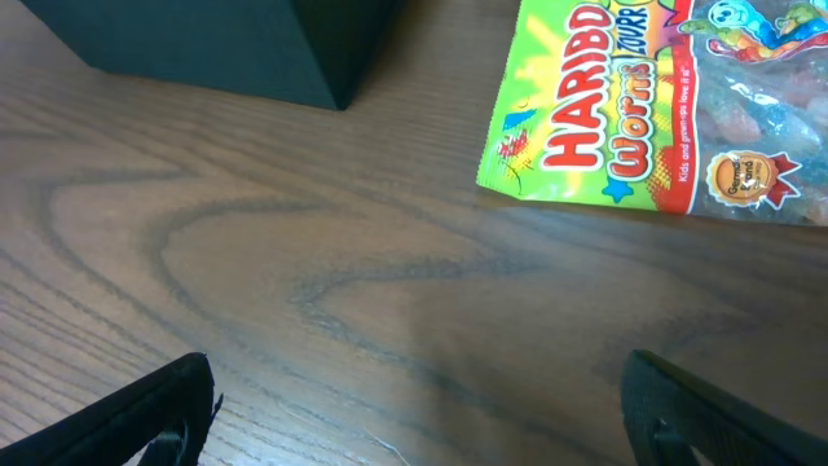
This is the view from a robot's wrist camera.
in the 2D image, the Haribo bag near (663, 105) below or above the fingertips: Above.
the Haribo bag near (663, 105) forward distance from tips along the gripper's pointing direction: 122 millimeters.
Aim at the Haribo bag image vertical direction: Up.
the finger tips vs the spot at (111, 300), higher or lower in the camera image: Lower.
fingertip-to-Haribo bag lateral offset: 113 millimeters right.
